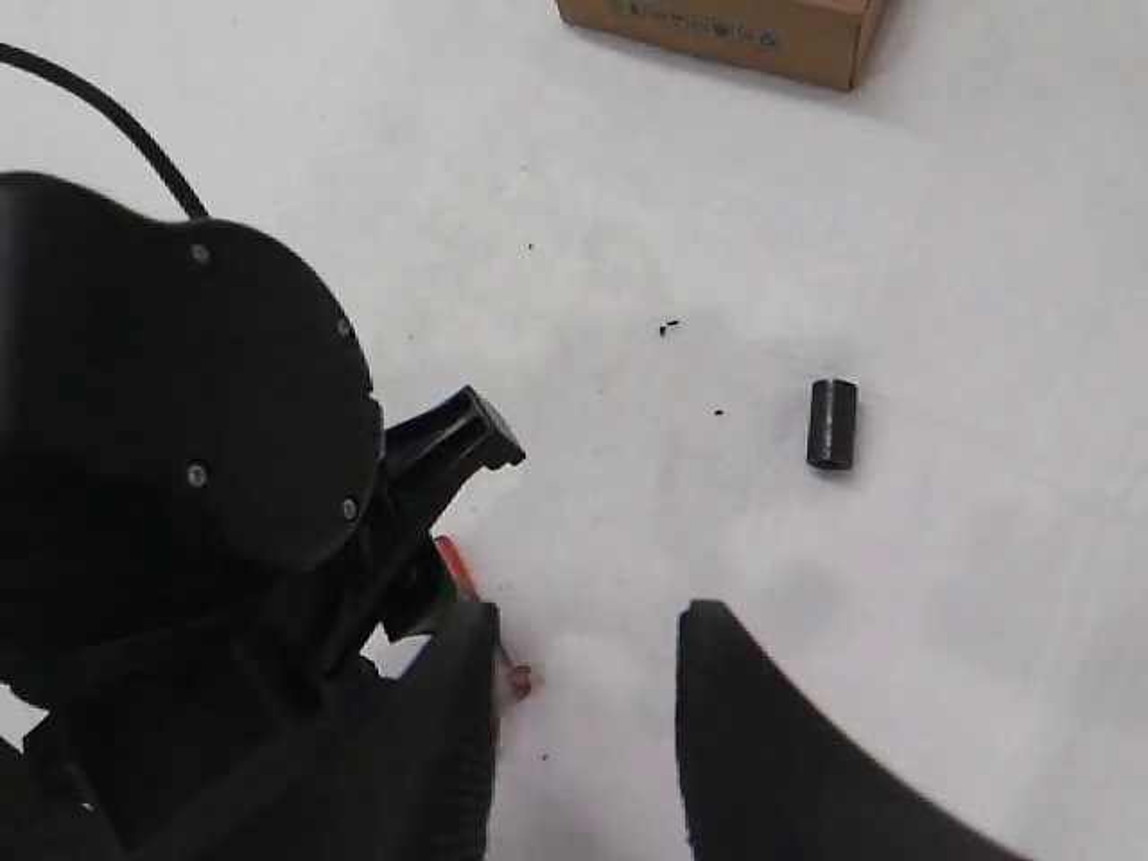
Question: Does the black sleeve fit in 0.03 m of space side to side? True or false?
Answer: True.

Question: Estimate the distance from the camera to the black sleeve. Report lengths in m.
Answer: 0.34

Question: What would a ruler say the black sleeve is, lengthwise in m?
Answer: 0.04

